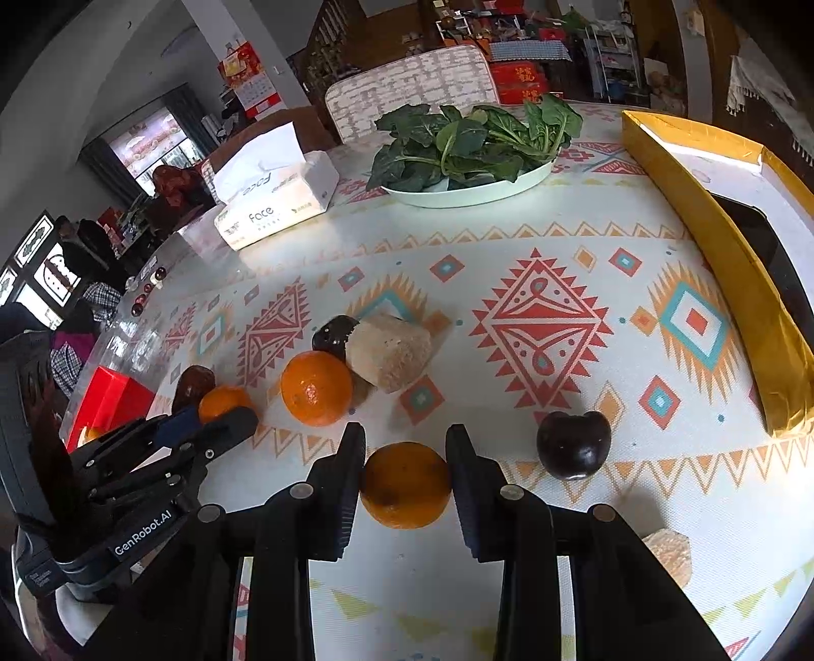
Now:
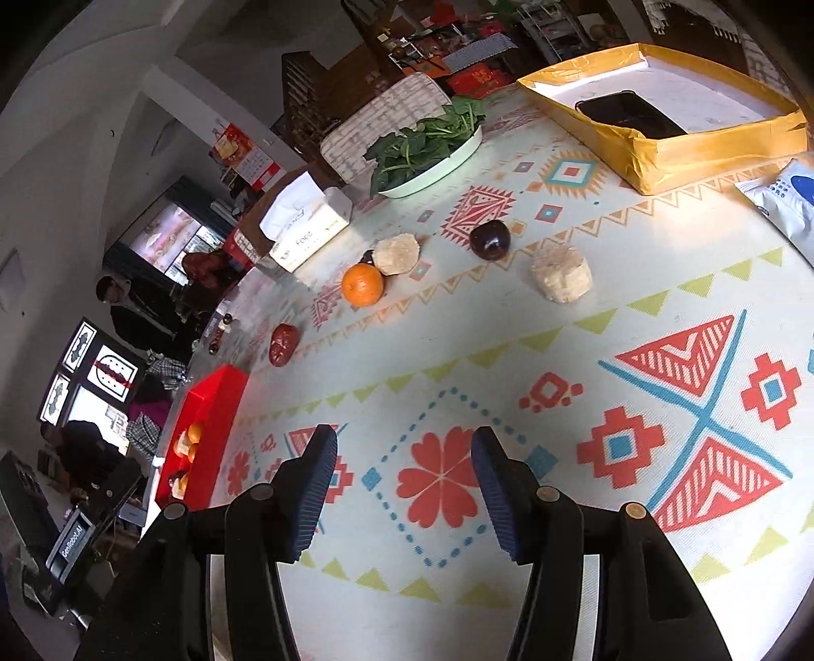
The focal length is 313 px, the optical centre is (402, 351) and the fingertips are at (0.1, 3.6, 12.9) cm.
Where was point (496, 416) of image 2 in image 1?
out of view
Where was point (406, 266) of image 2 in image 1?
[399, 382]
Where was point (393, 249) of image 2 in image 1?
[389, 357]
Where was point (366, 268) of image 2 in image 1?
[329, 364]
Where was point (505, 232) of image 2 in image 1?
[604, 441]
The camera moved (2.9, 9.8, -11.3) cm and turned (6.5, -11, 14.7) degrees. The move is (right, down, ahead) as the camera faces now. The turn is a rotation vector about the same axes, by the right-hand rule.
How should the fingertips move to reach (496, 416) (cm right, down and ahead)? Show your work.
In image 1: out of view, so can't triangulate
Depth by eye ≈ 14.3 cm
Right of the camera ≈ 4.5 cm
Down from the camera ≈ 3.1 cm
Offset = (right, down, depth) − fingertips = (4.5, 3.1, 14.3) − (0.1, 3.6, 12.9) = (4.4, -0.5, 1.4) cm
Between the fingers? maybe
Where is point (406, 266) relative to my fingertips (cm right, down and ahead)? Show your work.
In image 1: (399, 382)
Lens distortion: small
Corrected for the turn = (399, 382) rotated by (-6.5, 11, -14.7) degrees = (473, 411)
Disparity in y = 411 − 266 = 145 px
Pixels from centre = 411 − 351 = 60 px
Depth = (focal length × move down − pixels from centre × move ahead) ÷ disparity = (313 × 9.8 − 60 × (-11.3)) ÷ 145 = (3067.4 − (-678)) ÷ 145 = 3745.4 ÷ 145 = 25.8 cm
Right of the camera ≈ 0.4 cm
Down from the camera ≈ -7.2 cm
Offset = (right, down, depth) − fingertips = (0.4, -7.2, 25.8) − (0.1, 3.6, 12.9) = (0.3, -10.8, 12.9) cm
Between the fingers? no
